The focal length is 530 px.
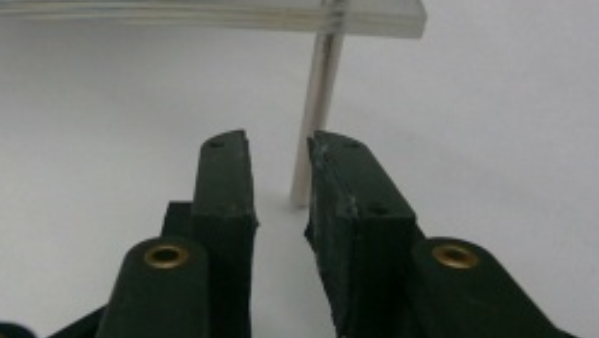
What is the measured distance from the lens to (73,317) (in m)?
0.130

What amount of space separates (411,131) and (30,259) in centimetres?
12.1

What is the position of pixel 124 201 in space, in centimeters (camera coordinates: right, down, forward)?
(-5.3, 1.0, 15.4)

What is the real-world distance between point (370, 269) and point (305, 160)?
6.9cm

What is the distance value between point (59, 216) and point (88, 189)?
1.2cm

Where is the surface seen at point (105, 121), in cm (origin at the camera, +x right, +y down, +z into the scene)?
(-6.6, -1.6, 17.1)

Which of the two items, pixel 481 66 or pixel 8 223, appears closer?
pixel 8 223

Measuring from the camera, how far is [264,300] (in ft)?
0.455

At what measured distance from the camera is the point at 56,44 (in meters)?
0.192

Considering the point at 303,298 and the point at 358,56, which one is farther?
the point at 358,56

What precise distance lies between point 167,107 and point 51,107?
0.136ft

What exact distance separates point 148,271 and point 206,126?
0.111 metres

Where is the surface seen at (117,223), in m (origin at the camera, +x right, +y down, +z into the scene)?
(-0.053, 0.016, 0.150)

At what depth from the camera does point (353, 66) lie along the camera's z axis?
7.39 inches

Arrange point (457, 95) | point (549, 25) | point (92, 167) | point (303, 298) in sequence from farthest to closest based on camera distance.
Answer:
point (549, 25), point (457, 95), point (92, 167), point (303, 298)

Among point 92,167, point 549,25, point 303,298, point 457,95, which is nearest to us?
point 303,298

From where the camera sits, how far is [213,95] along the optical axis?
0.587ft

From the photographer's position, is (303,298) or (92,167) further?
(92,167)

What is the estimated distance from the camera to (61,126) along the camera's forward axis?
0.555ft

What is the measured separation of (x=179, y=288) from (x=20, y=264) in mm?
103

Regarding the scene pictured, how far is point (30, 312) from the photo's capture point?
0.438ft

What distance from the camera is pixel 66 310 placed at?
133 mm

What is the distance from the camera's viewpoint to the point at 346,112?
0.176 meters
